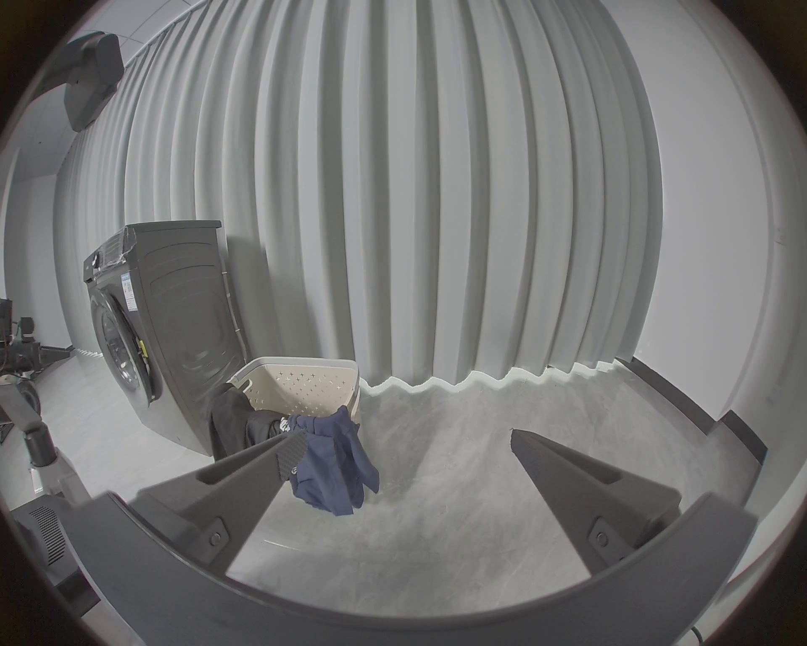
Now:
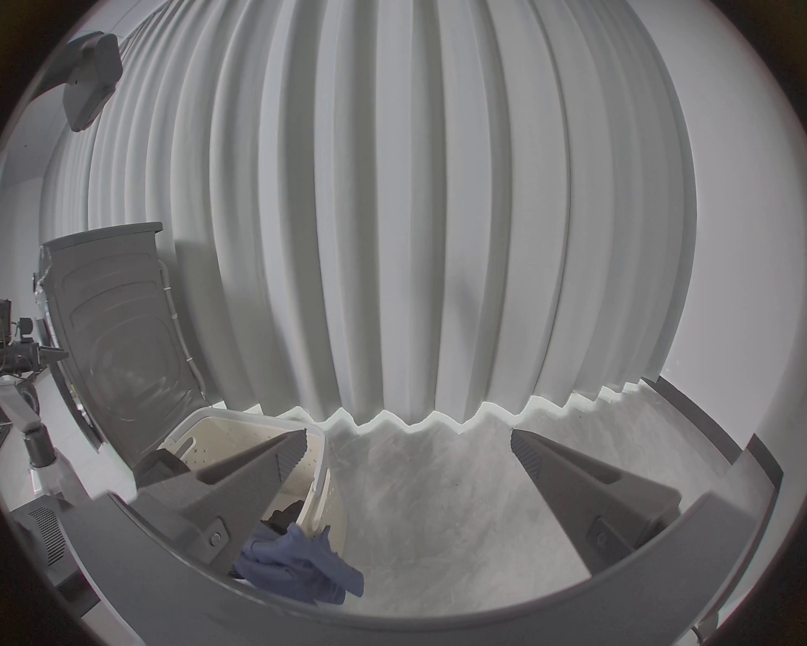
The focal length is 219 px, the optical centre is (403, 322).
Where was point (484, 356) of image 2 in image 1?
[470, 328]
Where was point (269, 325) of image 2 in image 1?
[303, 305]
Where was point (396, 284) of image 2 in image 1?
[403, 273]
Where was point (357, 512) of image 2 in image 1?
[372, 445]
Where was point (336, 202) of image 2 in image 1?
[362, 214]
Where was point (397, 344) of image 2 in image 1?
[403, 318]
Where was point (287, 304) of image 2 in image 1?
[322, 287]
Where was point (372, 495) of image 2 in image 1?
[383, 433]
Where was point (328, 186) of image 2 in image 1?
[355, 202]
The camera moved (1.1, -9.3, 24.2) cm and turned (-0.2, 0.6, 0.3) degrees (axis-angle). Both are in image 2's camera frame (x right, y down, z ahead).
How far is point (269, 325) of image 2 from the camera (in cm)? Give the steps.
In image 1: (303, 305)
Lens distortion: too large to triangulate
Depth by eye ≈ 72.5 cm
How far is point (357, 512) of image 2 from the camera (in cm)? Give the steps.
In image 1: (372, 445)
Lens distortion: too large to triangulate
Depth by eye ≈ 49.3 cm
